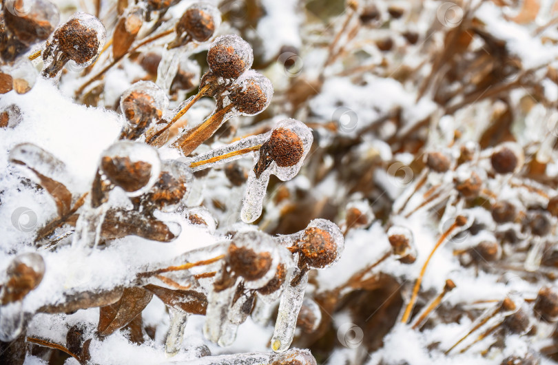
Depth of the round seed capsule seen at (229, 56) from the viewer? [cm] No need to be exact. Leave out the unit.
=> 15
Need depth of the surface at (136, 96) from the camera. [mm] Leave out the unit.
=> 133
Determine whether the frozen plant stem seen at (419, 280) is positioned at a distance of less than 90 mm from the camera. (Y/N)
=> N
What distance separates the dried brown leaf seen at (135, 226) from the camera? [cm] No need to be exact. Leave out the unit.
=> 13
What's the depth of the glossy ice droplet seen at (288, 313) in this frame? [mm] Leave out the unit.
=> 143
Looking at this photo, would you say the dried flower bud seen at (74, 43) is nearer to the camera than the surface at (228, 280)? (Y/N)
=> N
